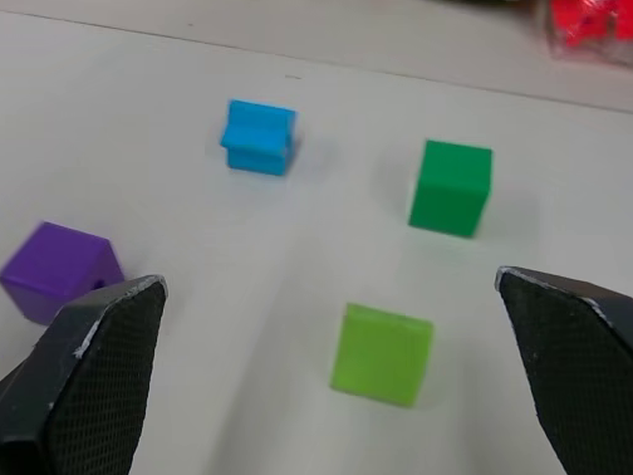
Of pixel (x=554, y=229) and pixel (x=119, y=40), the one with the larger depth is pixel (x=119, y=40).
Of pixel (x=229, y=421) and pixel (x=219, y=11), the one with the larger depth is pixel (x=219, y=11).
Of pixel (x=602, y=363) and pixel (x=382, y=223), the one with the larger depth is pixel (x=382, y=223).
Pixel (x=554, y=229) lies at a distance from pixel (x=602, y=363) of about 164 mm.
